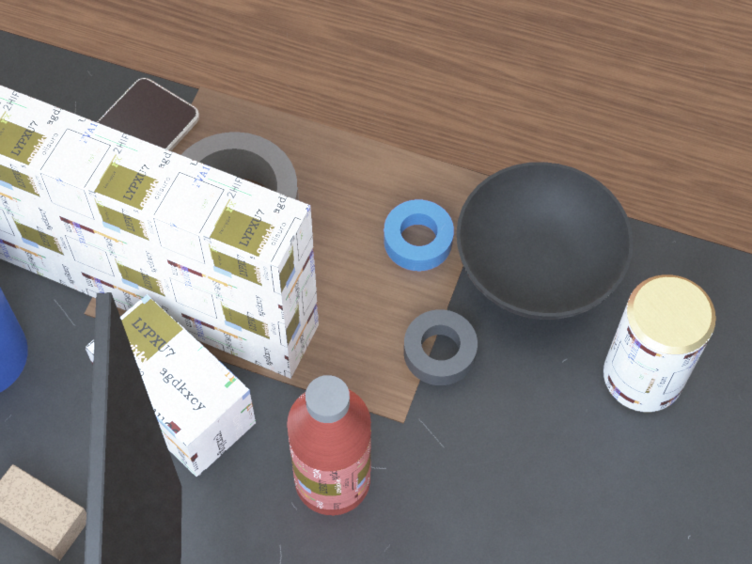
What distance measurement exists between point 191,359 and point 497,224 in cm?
29.7

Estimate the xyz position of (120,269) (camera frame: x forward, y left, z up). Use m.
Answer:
(1.080, 0.200, 0.010)

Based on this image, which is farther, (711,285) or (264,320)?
(711,285)

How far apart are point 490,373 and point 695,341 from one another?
188 millimetres

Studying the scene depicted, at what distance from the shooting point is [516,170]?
1170mm

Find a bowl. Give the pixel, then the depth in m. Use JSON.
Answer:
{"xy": [544, 240], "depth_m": 1.185}

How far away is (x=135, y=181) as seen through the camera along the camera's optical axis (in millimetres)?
982

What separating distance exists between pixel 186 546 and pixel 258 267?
0.803 feet

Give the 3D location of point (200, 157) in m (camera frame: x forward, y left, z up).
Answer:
(1.169, 0.149, 0.106)

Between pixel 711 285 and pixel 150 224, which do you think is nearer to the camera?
pixel 150 224

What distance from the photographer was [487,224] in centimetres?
117.9

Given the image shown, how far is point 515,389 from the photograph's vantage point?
112.8 cm

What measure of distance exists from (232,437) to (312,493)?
0.295 ft

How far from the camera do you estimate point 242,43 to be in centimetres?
222.0

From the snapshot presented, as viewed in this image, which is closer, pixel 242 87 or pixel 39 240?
pixel 39 240

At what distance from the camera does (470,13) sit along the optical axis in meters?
2.251

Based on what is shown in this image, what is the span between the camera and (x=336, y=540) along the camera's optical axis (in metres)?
1.069

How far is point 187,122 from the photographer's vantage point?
4.042 ft
